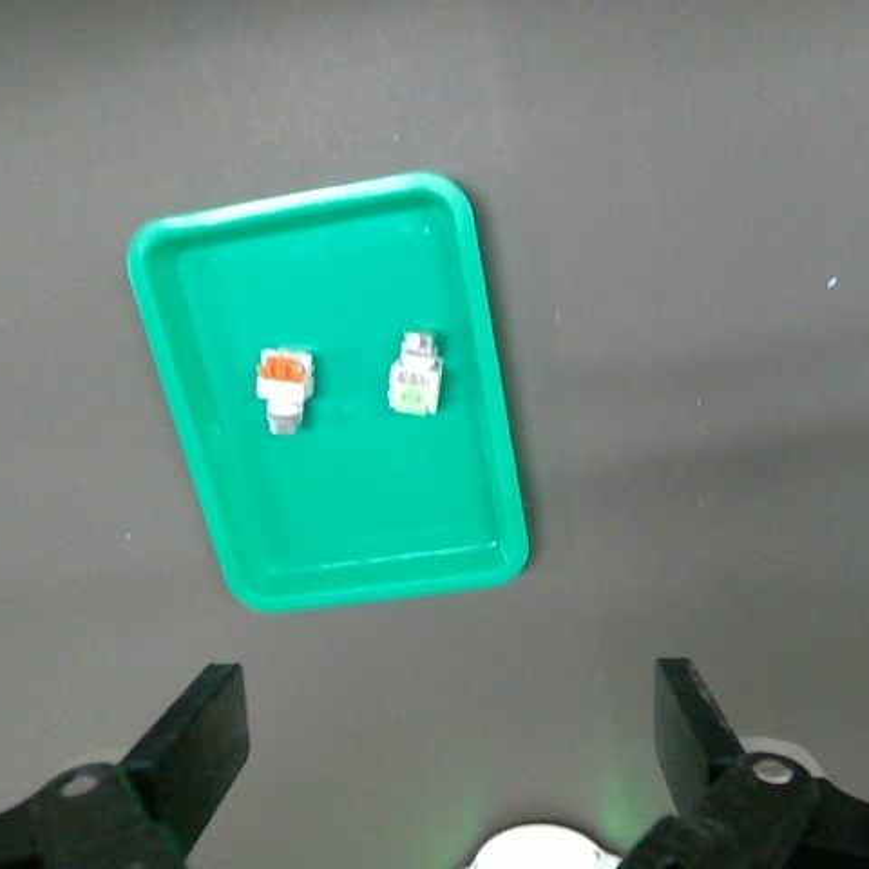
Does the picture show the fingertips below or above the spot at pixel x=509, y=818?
above

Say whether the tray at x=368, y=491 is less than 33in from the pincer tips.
yes

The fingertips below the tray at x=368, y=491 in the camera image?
yes

